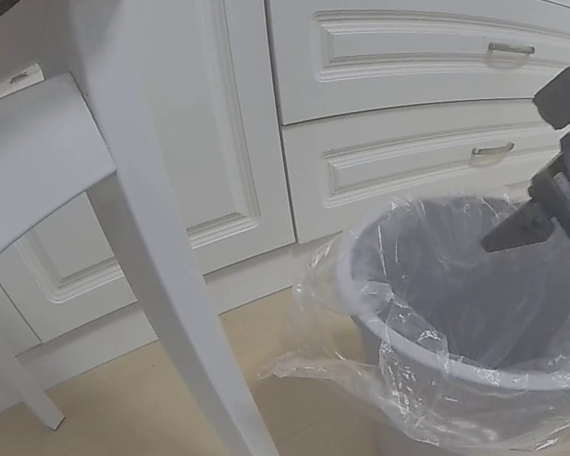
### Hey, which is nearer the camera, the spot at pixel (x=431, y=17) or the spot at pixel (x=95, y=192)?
spot at pixel (x=95, y=192)

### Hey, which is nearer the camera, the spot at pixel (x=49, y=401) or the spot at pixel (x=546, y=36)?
spot at pixel (x=49, y=401)

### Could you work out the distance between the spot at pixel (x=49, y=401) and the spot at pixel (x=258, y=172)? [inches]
16.7

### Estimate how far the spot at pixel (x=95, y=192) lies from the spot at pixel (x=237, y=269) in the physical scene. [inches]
17.1

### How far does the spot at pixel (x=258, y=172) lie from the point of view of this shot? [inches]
20.5

